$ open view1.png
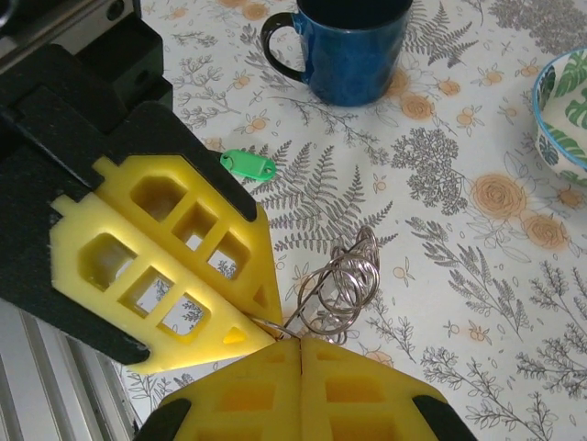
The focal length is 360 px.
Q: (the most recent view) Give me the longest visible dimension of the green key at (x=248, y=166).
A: 5.1 cm
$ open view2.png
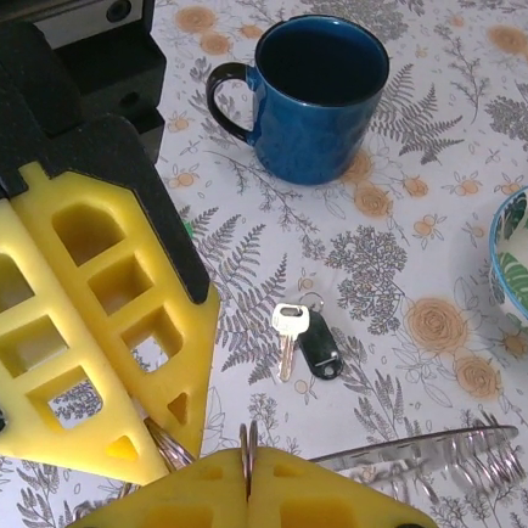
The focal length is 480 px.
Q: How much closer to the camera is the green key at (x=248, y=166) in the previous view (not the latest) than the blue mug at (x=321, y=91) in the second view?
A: 6.0 cm
